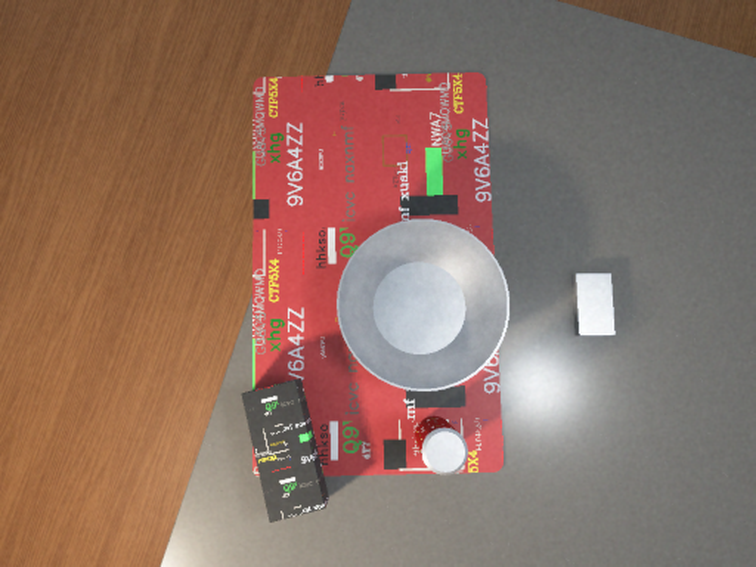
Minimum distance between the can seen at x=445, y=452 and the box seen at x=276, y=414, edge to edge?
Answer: roughly 13.2 cm
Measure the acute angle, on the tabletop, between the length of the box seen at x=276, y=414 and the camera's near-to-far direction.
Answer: roughly 13 degrees
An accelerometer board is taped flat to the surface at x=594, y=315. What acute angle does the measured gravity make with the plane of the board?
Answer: roughly 90 degrees
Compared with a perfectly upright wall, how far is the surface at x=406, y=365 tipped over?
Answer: roughly 35 degrees
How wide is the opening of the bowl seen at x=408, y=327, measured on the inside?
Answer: roughly 21.6 cm
